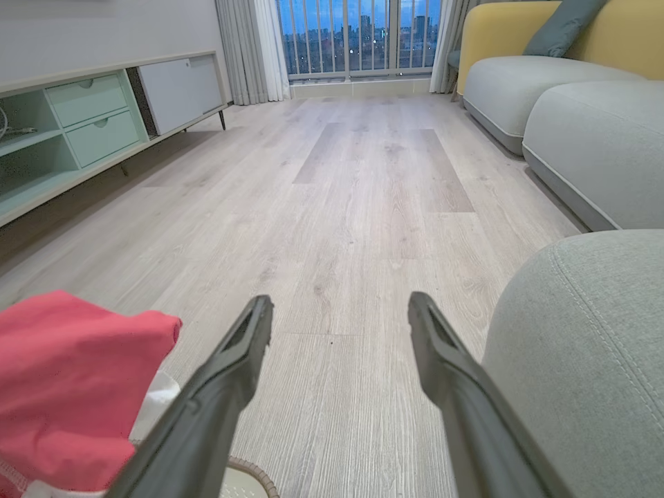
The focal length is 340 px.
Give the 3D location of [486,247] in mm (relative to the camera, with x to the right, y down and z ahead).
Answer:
(473, -4, 1043)

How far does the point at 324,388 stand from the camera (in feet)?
2.21

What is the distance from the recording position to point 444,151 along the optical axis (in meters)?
1.89

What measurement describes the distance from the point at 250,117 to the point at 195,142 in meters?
0.80

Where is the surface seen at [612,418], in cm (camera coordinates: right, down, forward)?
(20.9, 12.6, 24.9)

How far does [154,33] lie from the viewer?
2.33 m

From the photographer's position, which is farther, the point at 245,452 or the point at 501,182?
the point at 501,182

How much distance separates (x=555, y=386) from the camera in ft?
1.03

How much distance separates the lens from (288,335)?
2.622 feet

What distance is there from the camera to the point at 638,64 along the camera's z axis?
1.55 metres

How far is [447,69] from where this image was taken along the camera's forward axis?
3.40m

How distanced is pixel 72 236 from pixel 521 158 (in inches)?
78.87

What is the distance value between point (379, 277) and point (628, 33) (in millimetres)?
1895

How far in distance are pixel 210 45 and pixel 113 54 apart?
1.34 m

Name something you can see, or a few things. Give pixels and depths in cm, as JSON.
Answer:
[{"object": "clothing", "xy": [33, 366], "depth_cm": 22.9}, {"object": "seat", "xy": [641, 346], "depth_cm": 26.3}, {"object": "low pale-green cabinet", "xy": [33, 139], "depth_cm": 118.0}]

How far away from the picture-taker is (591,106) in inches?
40.93

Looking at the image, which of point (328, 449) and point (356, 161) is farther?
point (356, 161)
